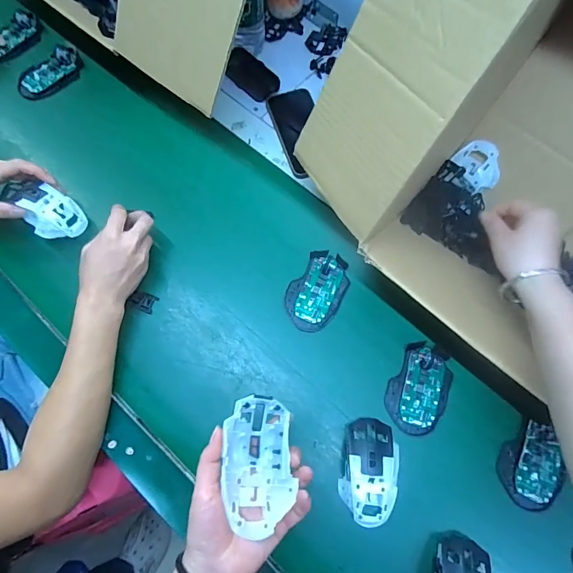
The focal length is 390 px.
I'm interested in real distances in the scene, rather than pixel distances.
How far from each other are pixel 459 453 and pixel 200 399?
1.118 ft

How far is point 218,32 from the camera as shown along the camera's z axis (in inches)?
18.61

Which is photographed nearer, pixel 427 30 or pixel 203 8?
pixel 427 30

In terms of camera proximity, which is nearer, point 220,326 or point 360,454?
point 360,454

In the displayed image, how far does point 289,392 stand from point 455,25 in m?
0.426

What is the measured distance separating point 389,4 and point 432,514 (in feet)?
1.908

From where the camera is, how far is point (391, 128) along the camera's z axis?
39.6cm

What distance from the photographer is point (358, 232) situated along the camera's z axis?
17.38 inches

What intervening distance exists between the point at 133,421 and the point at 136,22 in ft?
1.716

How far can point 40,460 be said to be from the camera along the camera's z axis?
1.405 feet

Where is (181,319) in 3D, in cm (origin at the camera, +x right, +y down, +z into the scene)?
(-14.7, 4.6, 54.1)

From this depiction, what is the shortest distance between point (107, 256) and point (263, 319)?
21.7 centimetres

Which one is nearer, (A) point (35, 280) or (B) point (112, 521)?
(A) point (35, 280)

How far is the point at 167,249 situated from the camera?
22.77 inches

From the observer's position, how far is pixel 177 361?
0.522 metres

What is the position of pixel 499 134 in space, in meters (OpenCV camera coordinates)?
(0.284, -0.203, 0.517)

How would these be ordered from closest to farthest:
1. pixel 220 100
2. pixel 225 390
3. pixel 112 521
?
1. pixel 225 390
2. pixel 220 100
3. pixel 112 521

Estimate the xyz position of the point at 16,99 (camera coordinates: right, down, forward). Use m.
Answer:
(-0.470, -0.325, 0.676)

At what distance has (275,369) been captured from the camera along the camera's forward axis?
20.47 inches

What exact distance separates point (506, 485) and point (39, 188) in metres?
0.721

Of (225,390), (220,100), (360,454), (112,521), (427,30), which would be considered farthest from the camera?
(112,521)

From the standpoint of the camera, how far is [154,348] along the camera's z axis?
1.727 feet

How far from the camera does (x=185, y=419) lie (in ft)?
1.643
